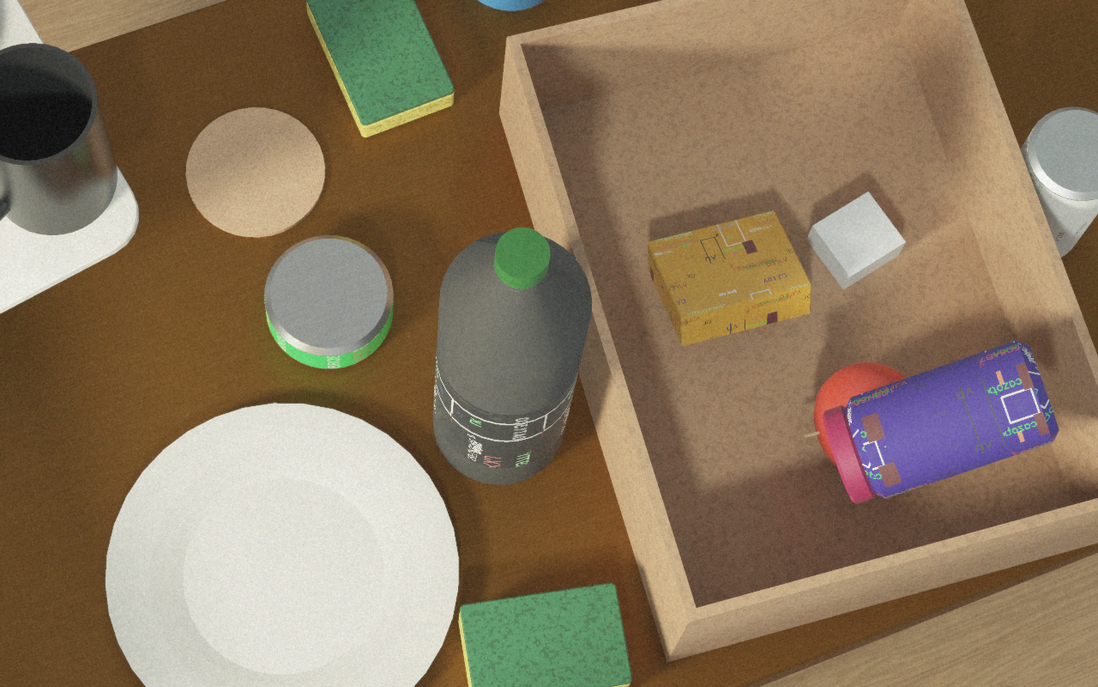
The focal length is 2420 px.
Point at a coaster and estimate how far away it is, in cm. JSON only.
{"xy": [255, 172], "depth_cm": 165.3}
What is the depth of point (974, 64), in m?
1.588
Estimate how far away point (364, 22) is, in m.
1.670
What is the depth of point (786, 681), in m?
2.193
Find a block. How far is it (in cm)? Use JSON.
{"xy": [855, 240], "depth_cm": 163.7}
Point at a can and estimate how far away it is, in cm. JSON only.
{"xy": [328, 301], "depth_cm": 159.3}
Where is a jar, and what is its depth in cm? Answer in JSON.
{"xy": [941, 422], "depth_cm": 147.5}
